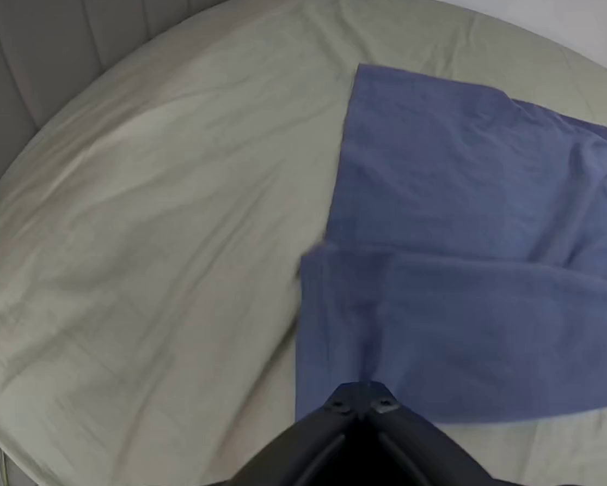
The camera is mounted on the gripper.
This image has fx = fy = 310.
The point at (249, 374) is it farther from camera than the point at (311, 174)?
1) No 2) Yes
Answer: 1)
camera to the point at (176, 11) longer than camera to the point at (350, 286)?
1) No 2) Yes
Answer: 2)
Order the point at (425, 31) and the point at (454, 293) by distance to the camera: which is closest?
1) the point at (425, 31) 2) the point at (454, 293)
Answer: 2)
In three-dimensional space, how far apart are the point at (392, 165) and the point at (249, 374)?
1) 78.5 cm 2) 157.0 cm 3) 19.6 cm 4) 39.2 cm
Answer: 3)
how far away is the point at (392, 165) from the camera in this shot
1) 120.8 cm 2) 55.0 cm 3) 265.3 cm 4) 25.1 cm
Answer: 4)
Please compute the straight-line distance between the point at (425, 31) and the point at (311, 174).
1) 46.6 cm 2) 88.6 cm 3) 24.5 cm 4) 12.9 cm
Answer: 1)
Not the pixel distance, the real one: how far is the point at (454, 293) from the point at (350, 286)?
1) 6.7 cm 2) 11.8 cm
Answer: 1)
